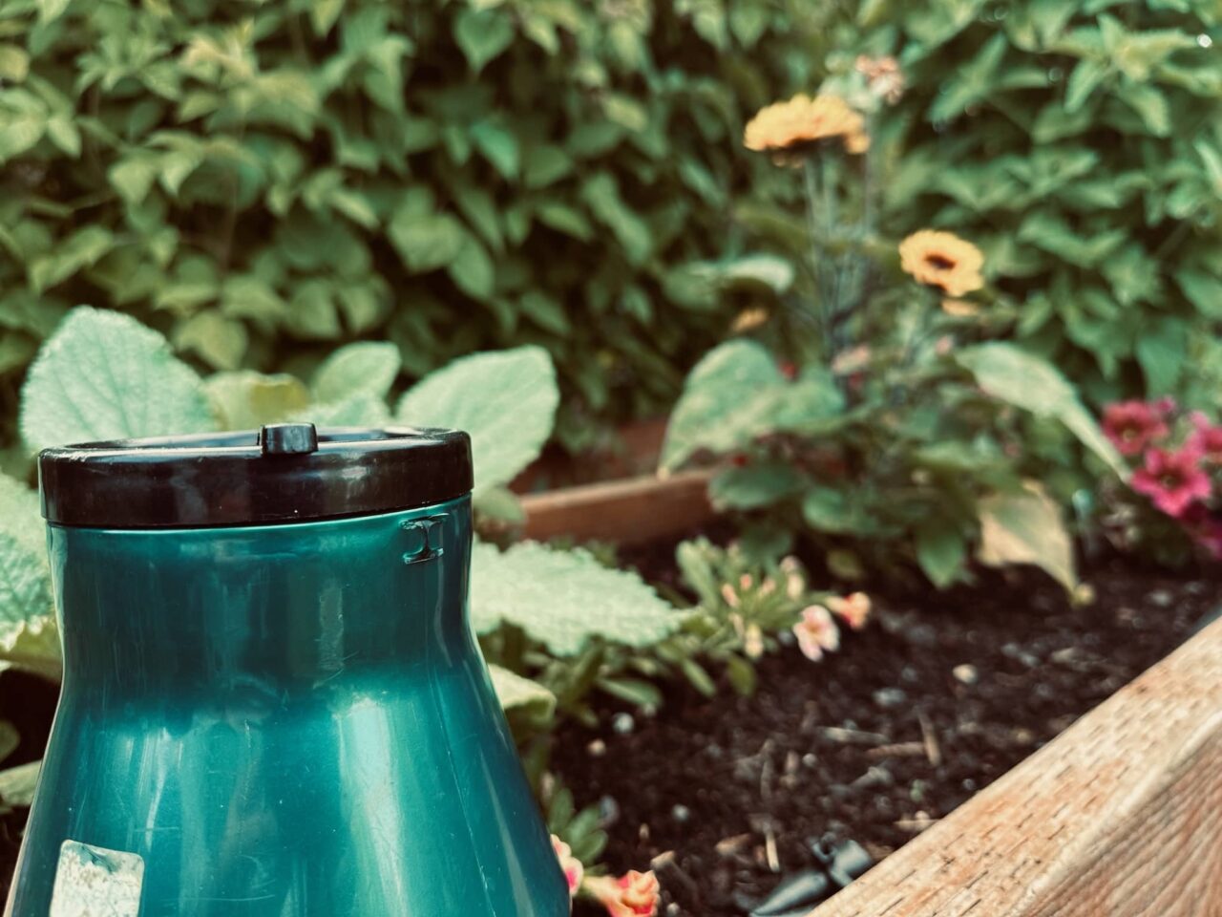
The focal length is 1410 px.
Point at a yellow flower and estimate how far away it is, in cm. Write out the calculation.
Location: (806, 125)
Edges: (746, 130), (864, 122)
Span in pixels = sqrt((864 - 746)^2 + (130 - 122)^2) = 118 px
Physical span: about 7.0 cm
Depth = focal length * physical span / span in pixels = 1410 * 7.0 / 118 = 83.6 cm
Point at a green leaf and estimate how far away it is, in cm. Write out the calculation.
Location: (563, 598)
Edges: (471, 579), (679, 623)
Span in pixels = sqrt((679 - 471)^2 + (623 - 579)^2) = 213 px
Physical span: about 8.4 cm
Depth = focal length * physical span / span in pixels = 1410 * 8.4 / 213 = 55.6 cm
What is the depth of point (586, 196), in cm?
97.3
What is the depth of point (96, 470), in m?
0.43
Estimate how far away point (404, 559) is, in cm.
44.3
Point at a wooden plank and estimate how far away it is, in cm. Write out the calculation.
Location: (622, 507)
Edges: (527, 520), (707, 501)
Span in pixels = sqrt((707 - 527)^2 + (520 - 501)^2) = 181 px
Physical span: about 12.1 cm
Depth = focal length * physical span / span in pixels = 1410 * 12.1 / 181 = 94.3 cm
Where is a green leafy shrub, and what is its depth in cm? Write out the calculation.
Location: (885, 388)
Edges: (749, 127), (980, 560)
Span in pixels = sqrt((980 - 749)^2 + (560 - 127)^2) = 491 px
Physical span: about 30.7 cm
Depth = focal length * physical span / span in pixels = 1410 * 30.7 / 491 = 88.2 cm
